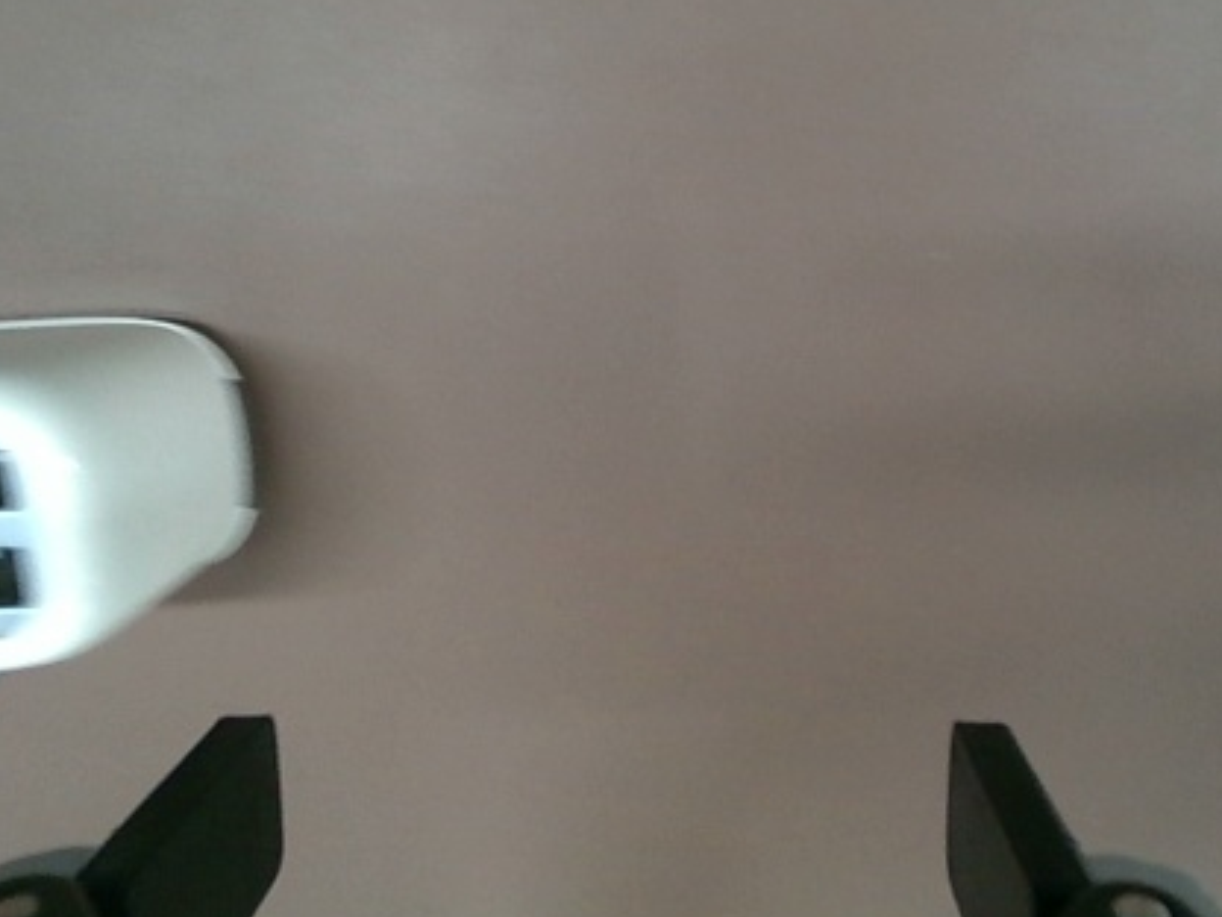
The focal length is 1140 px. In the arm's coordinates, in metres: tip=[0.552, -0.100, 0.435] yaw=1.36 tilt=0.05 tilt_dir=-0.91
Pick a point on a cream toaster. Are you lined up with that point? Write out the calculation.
Cream toaster: at (1, 495)
Where the gripper would land: (693, 371)
Error right in the picture ≈ -0.291 m
Error up in the picture ≈ -0.029 m
Picture right, in the arm's axes = (cos(yaw), sin(yaw)) = (cos(1.36), sin(1.36)) = (0.209, 0.978)
Picture up, in the arm's axes = (-sin(yaw), cos(yaw)) = (-0.978, 0.209)
Move = error right * picture right + error up * picture up = -0.291 * (0.209, 0.978) + (-0.029) * (-0.978, 0.209) = (-0.032, -0.291) m
New position = tip + move = (0.552, -0.100) + (-0.032, -0.291) = (0.520, -0.391) m
Length of the move = sqrt((-0.032)^2 + (-0.291)^2) = 0.293 m
Lined up (within 0.02 m)? 0.293 >= 0.02, so no
